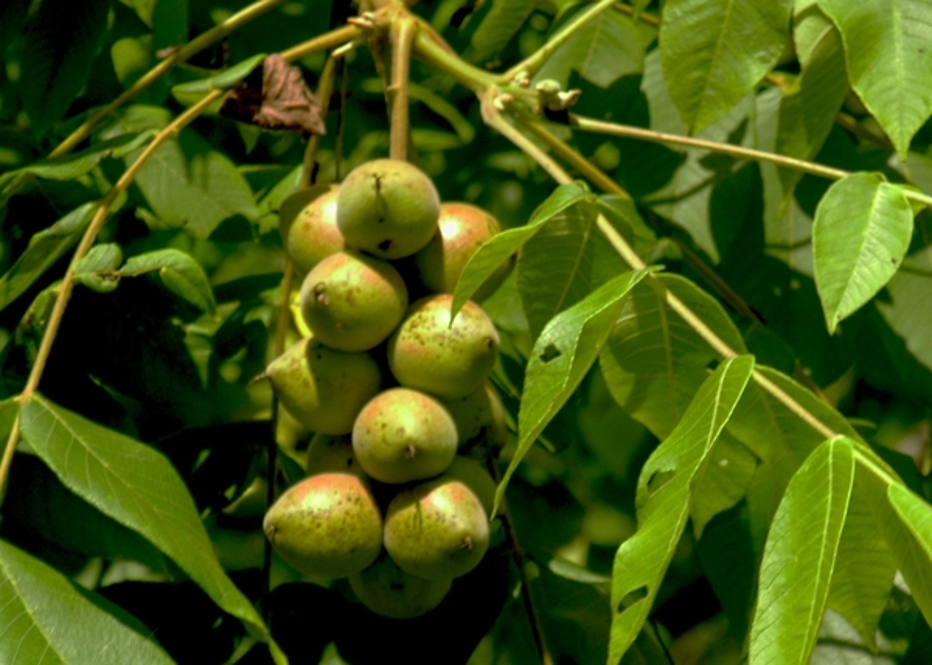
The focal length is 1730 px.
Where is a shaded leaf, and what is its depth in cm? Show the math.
Location: (668, 499)
Endpoints: (609, 661), (730, 359)
Apparent size = √((730 − 609)² + (661 − 359)²) = 325 px
Physical size ≈ 11.0 cm
Distance from the camera = focal length × physical size ÷ apparent size = 1730 × 11.0 ÷ 325 = 58.6 cm
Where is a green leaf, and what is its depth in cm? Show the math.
Location: (564, 361)
Endpoints: (496, 510), (639, 271)
Apparent size = √((639 − 496)² + (510 − 271)²) = 279 px
Physical size ≈ 9.8 cm
Distance from the camera = focal length × physical size ÷ apparent size = 1730 × 9.8 ÷ 279 = 60.8 cm
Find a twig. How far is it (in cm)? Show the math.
Location: (401, 84)
Endpoints: (398, 159), (404, 16)
Apparent size = √((404 − 398)² + (159 − 16)²) = 143 px
Physical size ≈ 6.2 cm
Distance from the camera = focal length × physical size ÷ apparent size = 1730 × 6.2 ÷ 143 = 75.0 cm
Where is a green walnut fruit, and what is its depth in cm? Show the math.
Location: (326, 525)
Endpoints: (263, 524), (381, 527)
Apparent size = √((381 − 263)² + (527 − 524)²) = 118 px
Physical size ≈ 4.5 cm
Distance from the camera = focal length × physical size ÷ apparent size = 1730 × 4.5 ÷ 118 = 66.0 cm
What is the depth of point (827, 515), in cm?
57.9
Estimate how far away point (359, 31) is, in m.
0.791
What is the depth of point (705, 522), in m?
0.709
